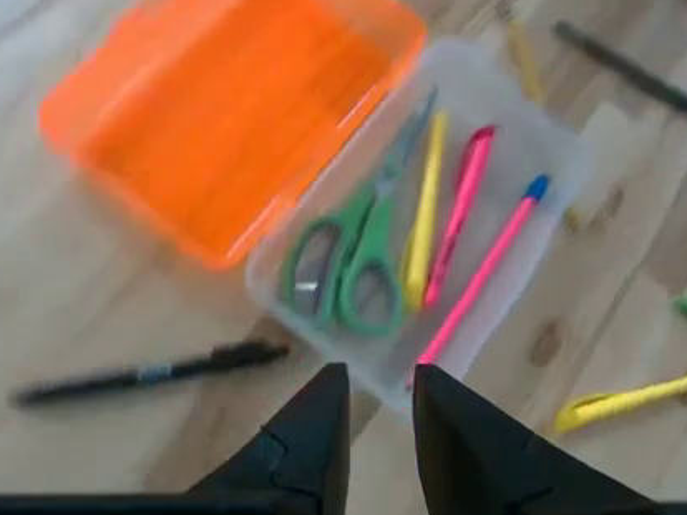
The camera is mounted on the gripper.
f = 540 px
(1) Suppose a robot drags the bright orange hinged lid a little to the left. Relative to the image, is that toward the centre or away from the centre?
Solution: away from the centre
(2) Counting sideways only, which of the bright orange hinged lid or the pink marker at (x=536, y=191) sits farther from the left side of the frame?
Solution: the pink marker
(3) With the gripper at the image centre, which of its sides is less likely to bump the pink marker at (x=536, y=191), right or left?
Solution: left
(4) If the picture were mirrored top-to-bottom, would the pink marker at (x=536, y=191) then sit nearer the bottom edge than the yellow marker at (x=598, y=407)?
Solution: yes
(5) Would swinging the camera left bring the yellow marker at (x=598, y=407) closer to the middle of the image?
Solution: no
(6) Reading the photo right to left like a line of Arabic text, do you come to the yellow marker at (x=598, y=407) before or after the photo's centre?
Solution: before
